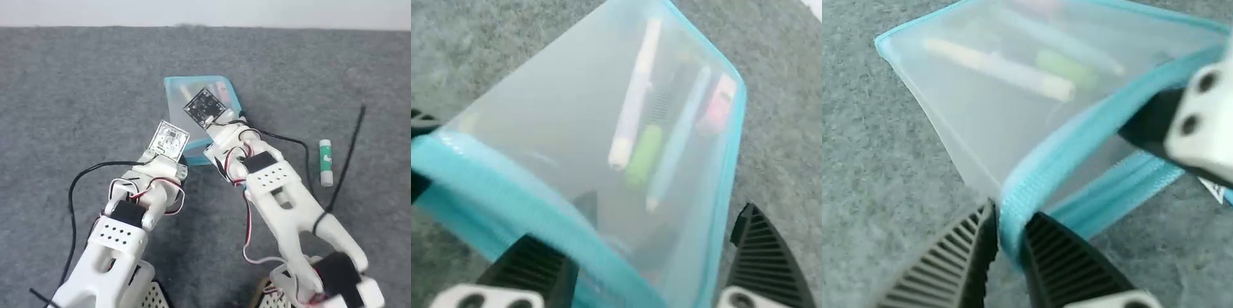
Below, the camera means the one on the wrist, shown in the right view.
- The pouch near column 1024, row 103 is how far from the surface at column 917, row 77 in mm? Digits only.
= 93
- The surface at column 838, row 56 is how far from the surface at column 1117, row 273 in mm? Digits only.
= 260
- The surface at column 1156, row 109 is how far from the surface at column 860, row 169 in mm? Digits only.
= 180
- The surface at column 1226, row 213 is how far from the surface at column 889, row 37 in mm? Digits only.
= 251
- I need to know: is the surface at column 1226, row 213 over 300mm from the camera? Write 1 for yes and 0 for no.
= 0
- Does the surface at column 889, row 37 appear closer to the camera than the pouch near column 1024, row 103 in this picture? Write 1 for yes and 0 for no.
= 0
